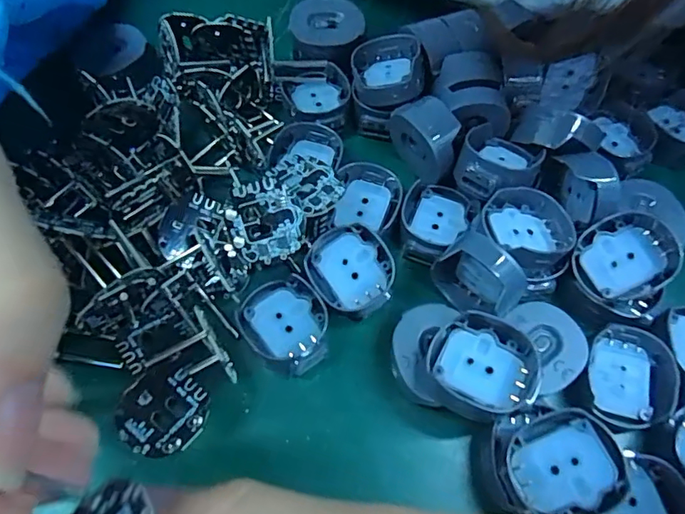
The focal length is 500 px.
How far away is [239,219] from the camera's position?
0.145 metres

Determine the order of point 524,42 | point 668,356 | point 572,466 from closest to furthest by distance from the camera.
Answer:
point 572,466
point 668,356
point 524,42

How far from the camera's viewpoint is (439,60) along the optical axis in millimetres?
182

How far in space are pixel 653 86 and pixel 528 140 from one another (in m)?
0.067

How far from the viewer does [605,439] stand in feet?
0.398

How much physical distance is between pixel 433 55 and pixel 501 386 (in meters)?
0.119

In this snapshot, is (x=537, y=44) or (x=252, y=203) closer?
(x=252, y=203)

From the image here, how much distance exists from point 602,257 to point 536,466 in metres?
0.066

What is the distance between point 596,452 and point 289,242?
0.319 ft

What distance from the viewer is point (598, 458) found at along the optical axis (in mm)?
121

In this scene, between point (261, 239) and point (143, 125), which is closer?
point (261, 239)

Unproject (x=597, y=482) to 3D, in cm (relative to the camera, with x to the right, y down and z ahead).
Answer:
(6.1, 5.4, 11.9)

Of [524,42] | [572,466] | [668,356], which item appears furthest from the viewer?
[524,42]

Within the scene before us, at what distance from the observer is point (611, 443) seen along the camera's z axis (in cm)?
12.1

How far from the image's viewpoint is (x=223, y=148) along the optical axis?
182 mm

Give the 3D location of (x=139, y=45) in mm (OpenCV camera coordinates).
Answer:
(-78, -81, 196)

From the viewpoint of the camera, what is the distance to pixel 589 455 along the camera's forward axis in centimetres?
12.2

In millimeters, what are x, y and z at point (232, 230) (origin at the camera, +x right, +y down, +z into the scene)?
(-32, -7, 145)

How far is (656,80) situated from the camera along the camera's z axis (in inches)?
7.82

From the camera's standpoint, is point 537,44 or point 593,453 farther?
point 537,44

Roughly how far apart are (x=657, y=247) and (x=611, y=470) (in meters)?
0.068

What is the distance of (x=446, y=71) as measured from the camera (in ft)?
0.580
